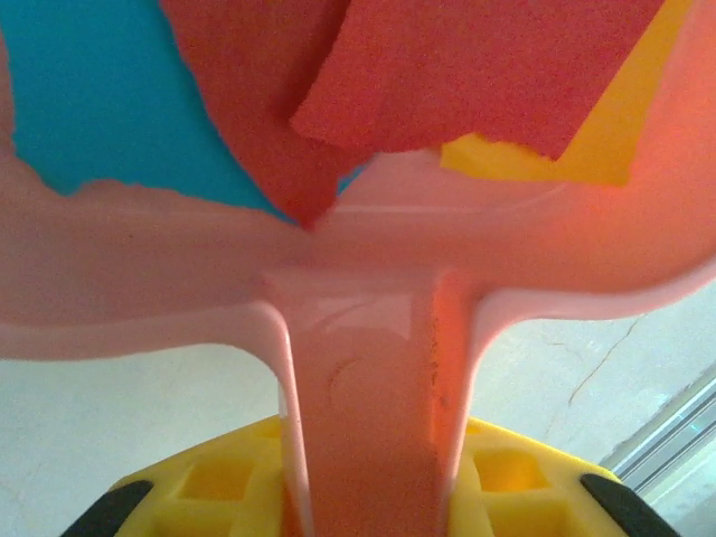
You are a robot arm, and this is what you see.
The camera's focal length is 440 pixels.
[INFO] point (561, 418) or point (379, 195) nearer camera: Point (379, 195)
[INFO] the pink dustpan near (369, 257) depth estimate: 7.2 cm
[INFO] nearer to lens (point (376, 332) / point (158, 407)): Point (376, 332)
[INFO] depth at point (491, 327): 6.1 cm
[INFO] depth reading for point (517, 82): 7.7 cm
[INFO] distance from camera to point (375, 408): 6.6 cm
[INFO] direct distance point (158, 407)–the pink dustpan near (369, 257): 7.2 cm
